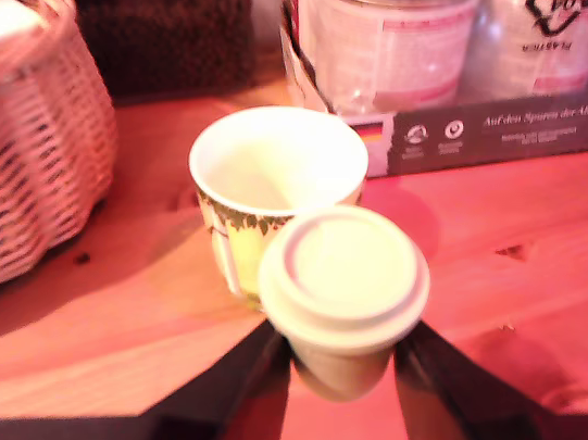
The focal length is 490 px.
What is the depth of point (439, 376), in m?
0.09
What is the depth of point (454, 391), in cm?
8.3
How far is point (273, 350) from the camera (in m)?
0.10
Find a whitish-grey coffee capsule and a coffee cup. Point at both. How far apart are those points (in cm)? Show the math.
Whitish-grey coffee capsule: at (343, 278), depth ≈ 10.0 cm
Coffee cup: at (278, 164), depth ≈ 27.1 cm
Difference across the image ≈ 4.8 cm
Depth difference = 27.1 - 10.0 = 17.1 cm
Distance = sqrt(difference across the image^2 + depth difference^2) = sqrt(4.8^2 + 17.1^2) = 17.8 cm
